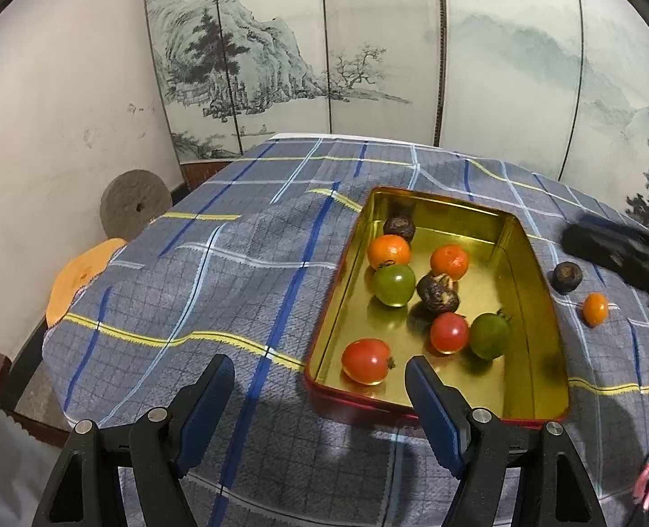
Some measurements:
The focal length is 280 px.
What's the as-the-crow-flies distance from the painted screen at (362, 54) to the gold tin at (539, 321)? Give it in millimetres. Approximately 1042 mm.
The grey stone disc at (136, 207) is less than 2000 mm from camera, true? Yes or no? Yes
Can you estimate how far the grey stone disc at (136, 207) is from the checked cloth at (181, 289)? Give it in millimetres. Just about 1365 mm.
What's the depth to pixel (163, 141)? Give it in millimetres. I'd estimate 1379 mm.
